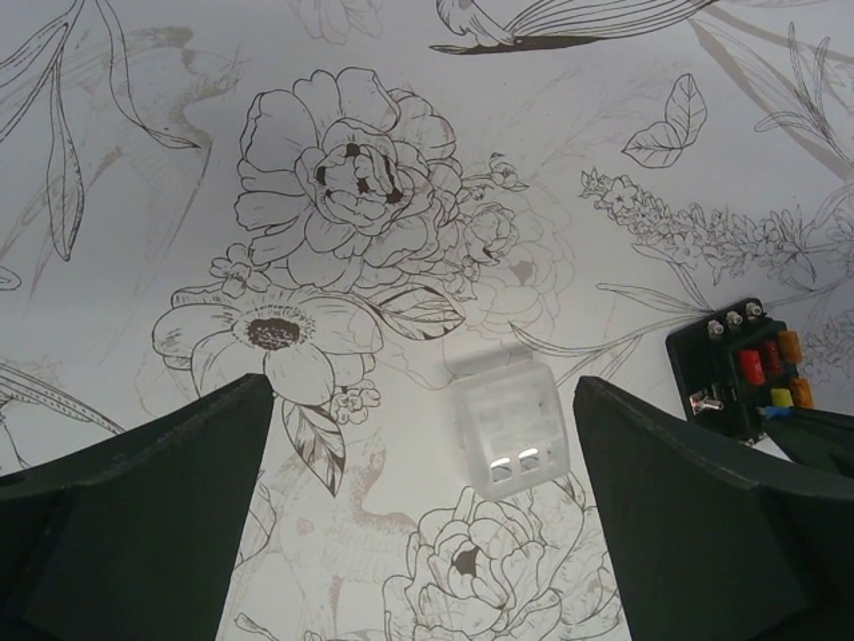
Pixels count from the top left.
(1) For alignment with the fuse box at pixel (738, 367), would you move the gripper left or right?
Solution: right
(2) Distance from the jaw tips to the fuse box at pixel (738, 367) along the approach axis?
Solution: 8.4 centimetres
